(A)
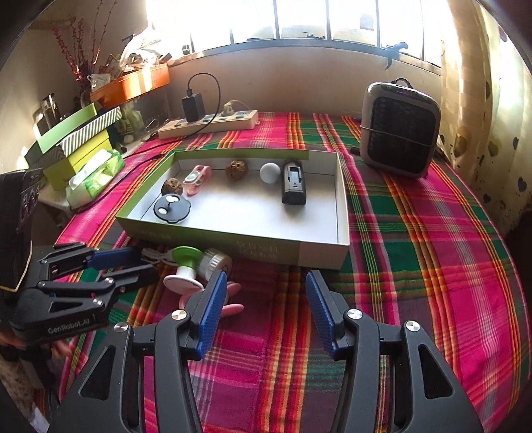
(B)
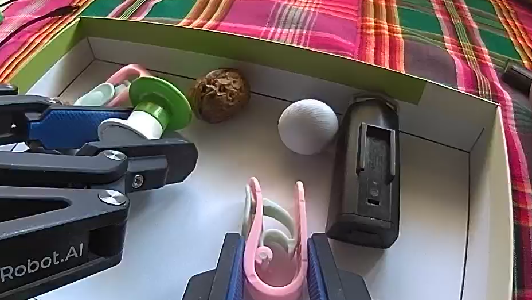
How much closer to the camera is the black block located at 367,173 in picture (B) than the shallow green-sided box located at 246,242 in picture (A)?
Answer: 0.030 m.
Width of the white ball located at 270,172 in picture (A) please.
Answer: 0.026 m.
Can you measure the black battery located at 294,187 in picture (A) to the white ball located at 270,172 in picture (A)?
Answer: 0.041 m.
